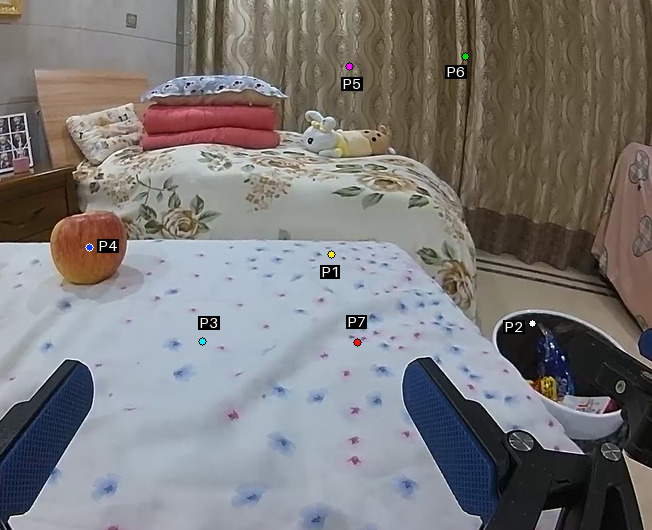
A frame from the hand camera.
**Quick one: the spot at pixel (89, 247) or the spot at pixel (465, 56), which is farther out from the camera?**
the spot at pixel (465, 56)

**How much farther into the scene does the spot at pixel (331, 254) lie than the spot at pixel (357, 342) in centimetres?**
roughly 18.2 cm

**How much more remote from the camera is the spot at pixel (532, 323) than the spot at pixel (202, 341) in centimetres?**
roughly 13.7 cm

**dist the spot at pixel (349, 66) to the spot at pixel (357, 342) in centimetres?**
roughly 202.2 cm

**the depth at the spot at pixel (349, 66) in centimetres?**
roughly 195.1 cm

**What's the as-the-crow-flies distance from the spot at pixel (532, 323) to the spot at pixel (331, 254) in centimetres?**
roughly 28.8 cm

